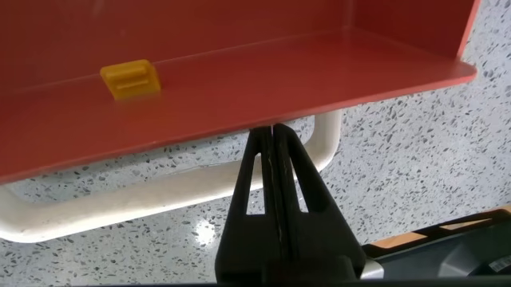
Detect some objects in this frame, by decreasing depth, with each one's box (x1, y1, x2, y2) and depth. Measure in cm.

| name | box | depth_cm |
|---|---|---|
| white tubular frame | [0, 111, 341, 243] | 10.4 |
| yellow plastic block | [100, 60, 160, 100] | 7.9 |
| red shelf | [0, 23, 476, 182] | 7.3 |

